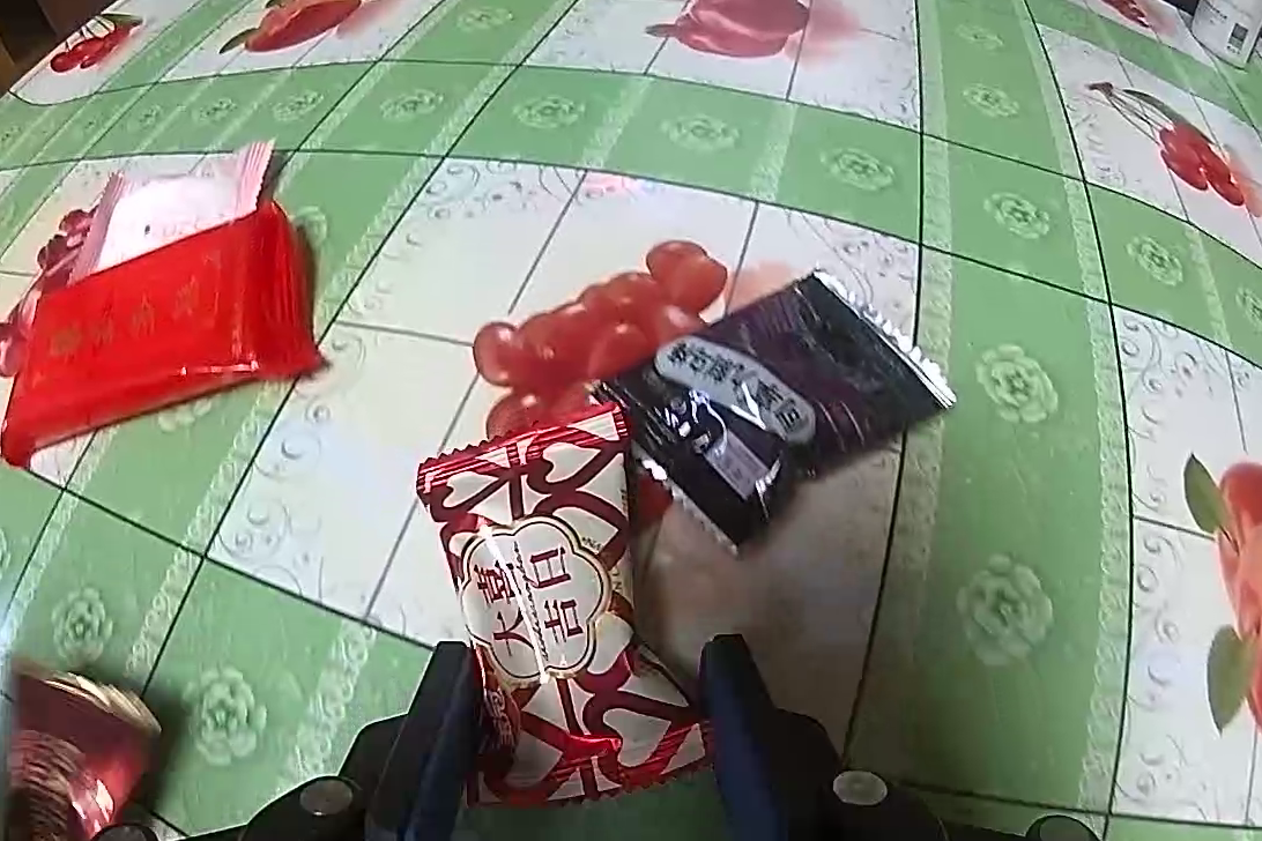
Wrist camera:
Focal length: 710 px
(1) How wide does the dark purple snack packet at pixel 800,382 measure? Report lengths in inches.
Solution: 1.5 inches
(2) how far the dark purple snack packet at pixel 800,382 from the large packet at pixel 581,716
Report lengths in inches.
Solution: 2.9 inches
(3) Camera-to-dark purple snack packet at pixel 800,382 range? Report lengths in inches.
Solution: 5.2 inches
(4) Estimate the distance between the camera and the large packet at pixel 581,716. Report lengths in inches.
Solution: 4.5 inches
